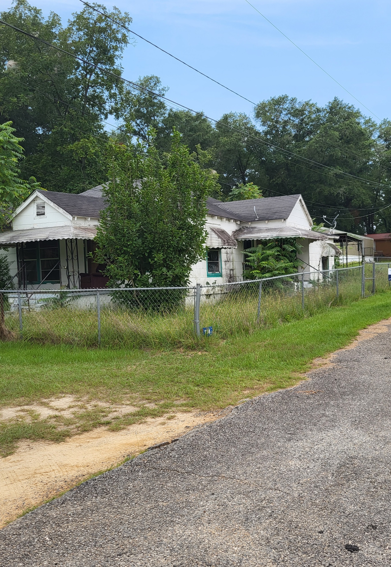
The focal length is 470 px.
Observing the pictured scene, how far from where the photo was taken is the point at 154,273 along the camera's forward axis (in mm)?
12609

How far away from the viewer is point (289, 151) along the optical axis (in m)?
54.9

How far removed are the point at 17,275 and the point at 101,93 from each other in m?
26.3

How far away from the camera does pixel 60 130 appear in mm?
37625

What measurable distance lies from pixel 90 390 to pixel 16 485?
2.92 meters

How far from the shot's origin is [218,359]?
8445 mm

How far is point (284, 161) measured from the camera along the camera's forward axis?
56.6 meters

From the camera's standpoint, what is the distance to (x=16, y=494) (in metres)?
3.87

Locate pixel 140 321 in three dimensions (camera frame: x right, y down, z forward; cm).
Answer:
(-118, 81, 1013)

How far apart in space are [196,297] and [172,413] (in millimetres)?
4116

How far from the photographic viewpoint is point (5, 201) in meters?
19.8

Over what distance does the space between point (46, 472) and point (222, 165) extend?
191 feet

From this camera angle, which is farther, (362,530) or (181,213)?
(181,213)

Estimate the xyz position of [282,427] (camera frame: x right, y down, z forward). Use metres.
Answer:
(0.94, 1.56, 5.07)

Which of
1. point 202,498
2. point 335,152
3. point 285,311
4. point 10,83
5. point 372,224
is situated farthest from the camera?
point 372,224

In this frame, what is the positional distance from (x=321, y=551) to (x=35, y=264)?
17.3m

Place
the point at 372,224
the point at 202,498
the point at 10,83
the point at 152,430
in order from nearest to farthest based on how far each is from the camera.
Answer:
the point at 202,498, the point at 152,430, the point at 10,83, the point at 372,224

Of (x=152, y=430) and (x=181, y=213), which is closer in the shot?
(x=152, y=430)

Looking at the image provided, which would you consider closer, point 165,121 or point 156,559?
point 156,559

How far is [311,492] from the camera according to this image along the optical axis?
3.57 meters

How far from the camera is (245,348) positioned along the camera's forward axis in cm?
903

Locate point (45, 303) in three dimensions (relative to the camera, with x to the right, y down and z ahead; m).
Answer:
(-4.76, 0.64, 14.83)

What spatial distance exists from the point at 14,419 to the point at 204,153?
34981 millimetres
